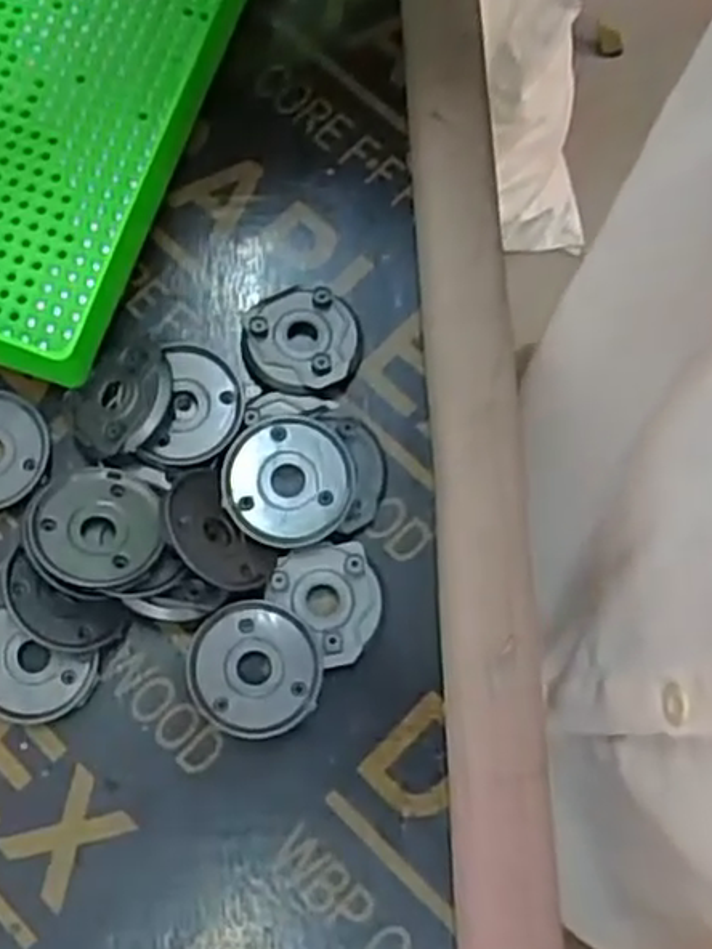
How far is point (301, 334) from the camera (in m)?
0.346
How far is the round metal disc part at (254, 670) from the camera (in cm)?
32.0
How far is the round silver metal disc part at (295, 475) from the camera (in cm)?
32.5
